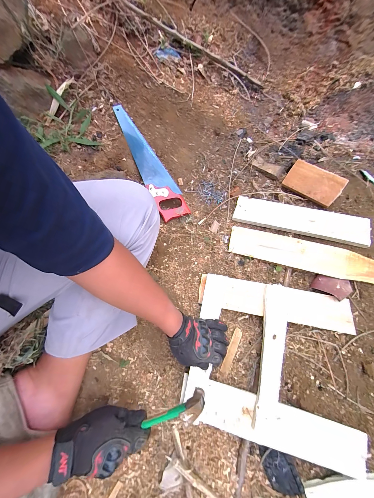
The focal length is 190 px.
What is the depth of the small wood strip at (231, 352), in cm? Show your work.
Endpoints: (240, 329), (223, 375)
Real size ≈ 13.4 cm
Size in the image = sqrt((240 - 223)^2 + (375 - 329)^2) = 49 px
Distance from the camera = focal length * real size / size in the image = 190 * 13.4 / 49 = 52.0 cm
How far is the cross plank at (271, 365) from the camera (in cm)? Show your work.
Endpoints: (277, 285), (265, 420)
Real size ≈ 33.8 cm
Size in the image = sqrt((277 - 265)^2 + (420 - 285)^2) = 136 px
Distance from the camera = focal length * real size / size in the image = 190 * 33.8 / 136 = 47.2 cm
